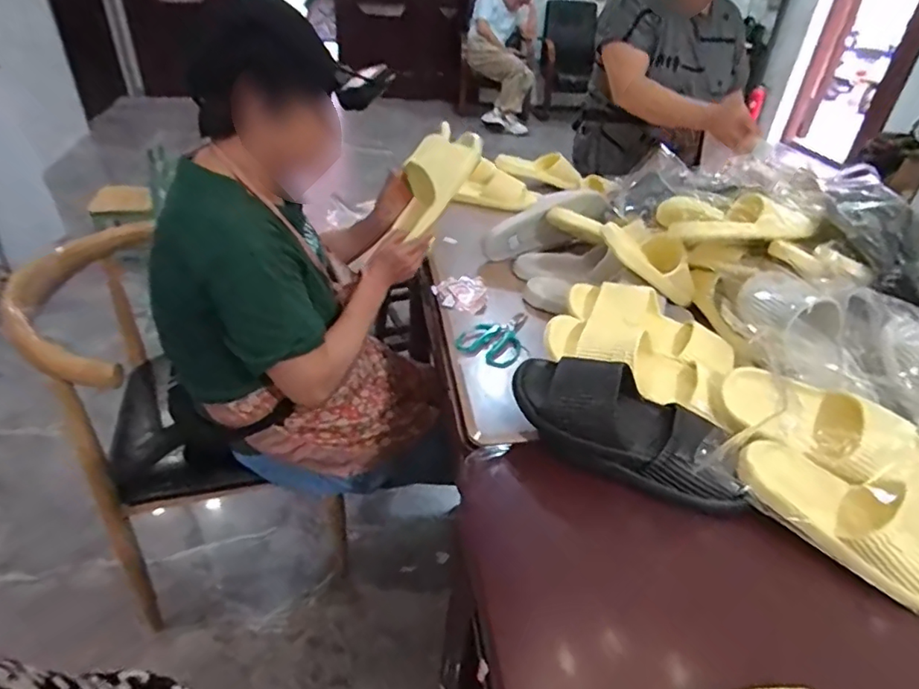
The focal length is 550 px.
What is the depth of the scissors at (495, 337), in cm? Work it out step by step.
Edges: (454, 340), (526, 322)
Actual size parallel to the image plane ≈ 11.8 cm
Apparent size = √((526 - 454)² + (340 - 322)²) = 74 px
Distance = focal length × actual size / apparent size = 550 × 11.8 / 74 = 87.7 cm
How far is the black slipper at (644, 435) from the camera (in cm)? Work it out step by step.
Edges: (514, 397), (740, 486)
Actual size parallel to the image plane ≈ 29.3 cm
Apparent size = √((740 - 514)² + (486 - 397)²) = 243 px
Distance = focal length × actual size / apparent size = 550 × 29.3 / 243 = 66.3 cm
